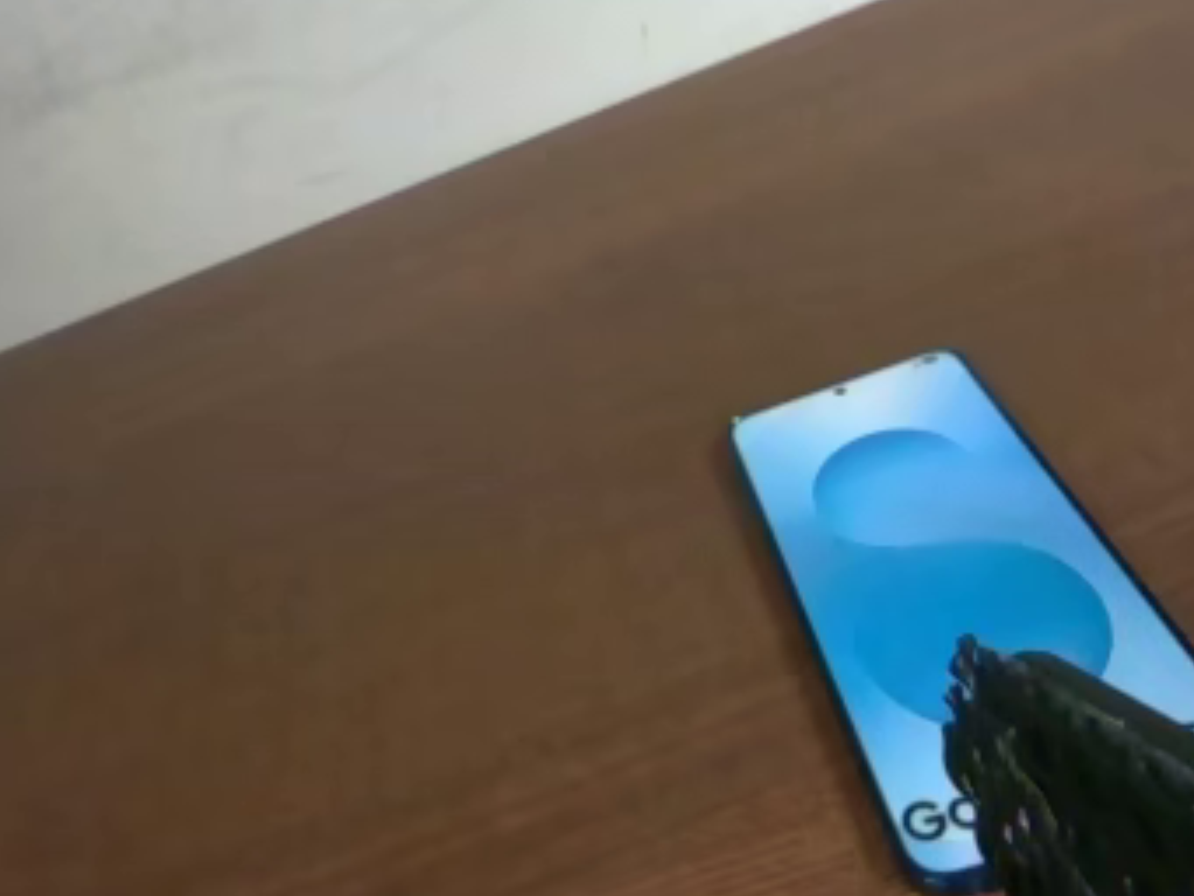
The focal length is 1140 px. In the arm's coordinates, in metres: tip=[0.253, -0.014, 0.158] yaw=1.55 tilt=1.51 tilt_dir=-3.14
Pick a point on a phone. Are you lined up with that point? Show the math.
Phone: pixel (968, 589)
Spot straight below the gripper: below the picture
Offset right in the picture ≈ 0.070 m
Offset up in the picture ≈ 0.142 m
Picture right, in the arm's axes = (cos(yaw), sin(yaw)) = (cos(1.55), sin(1.55)) = (0.021, 1.000)
Picture up, in the arm's axes = (-sin(yaw), cos(yaw)) = (-1.000, 0.021)
Move = offset right · picture right + offset up · picture up = 0.070 · (0.021, 1.000) + 0.142 · (-1.000, 0.021) = (-0.141, 0.073) m
Goal = tip + move = (0.253, -0.014) + (-0.141, 0.073) = (0.112, 0.059) m
Distance to move = √((-0.141)² + 0.073²) = 0.159 m
Lined up (within 0.02 m)? 0.159 ≥ 0.02, so no
